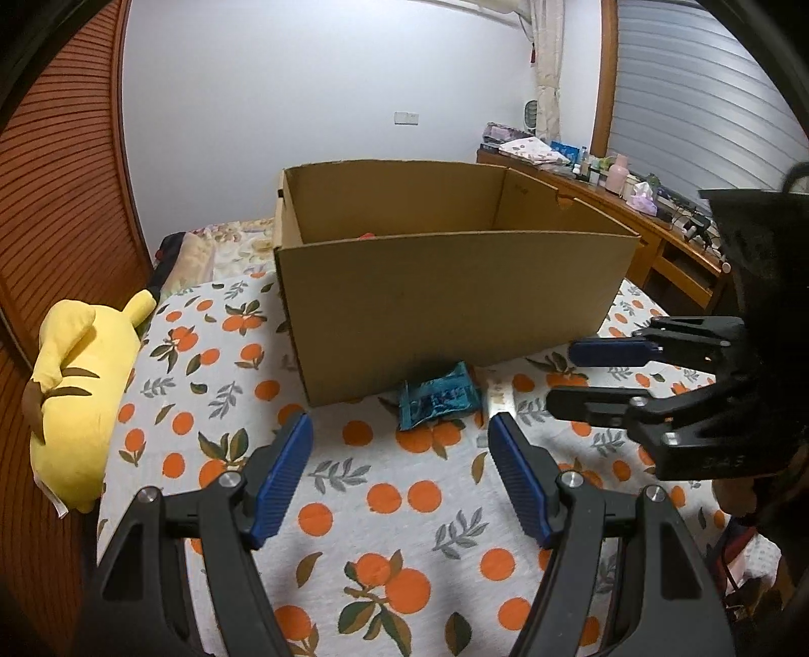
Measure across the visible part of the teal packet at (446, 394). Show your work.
Real size ≈ 6.0 cm
Endpoints: (397, 415), (474, 383)
Size in the image = √((474 − 397)² + (415 − 383)²) = 83 px
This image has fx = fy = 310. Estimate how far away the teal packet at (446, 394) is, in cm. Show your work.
Distance from the camera = focal length × real size / size in the image = 310 × 6.0 / 83 = 22.4 cm
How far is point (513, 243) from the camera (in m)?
0.170
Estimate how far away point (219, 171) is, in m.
1.496
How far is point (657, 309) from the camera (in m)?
0.350
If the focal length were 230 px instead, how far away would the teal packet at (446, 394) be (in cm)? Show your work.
Distance from the camera = focal length × real size / size in the image = 230 × 6.0 / 83 = 16.6 cm
